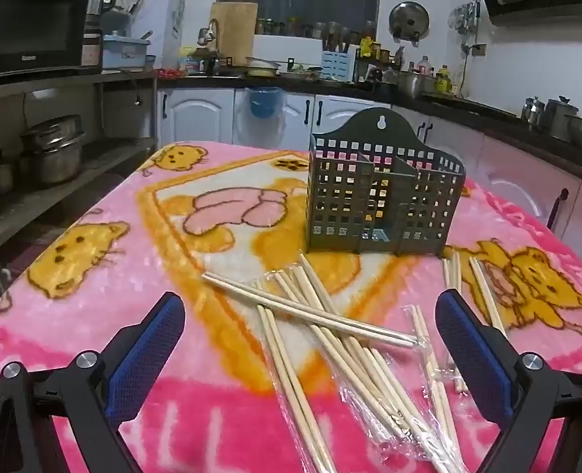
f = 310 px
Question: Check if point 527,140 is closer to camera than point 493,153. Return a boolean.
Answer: True

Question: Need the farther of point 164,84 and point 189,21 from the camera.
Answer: Point 189,21

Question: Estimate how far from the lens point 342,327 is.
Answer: 226 mm

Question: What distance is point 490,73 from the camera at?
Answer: 1284 mm

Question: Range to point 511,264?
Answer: 341 mm

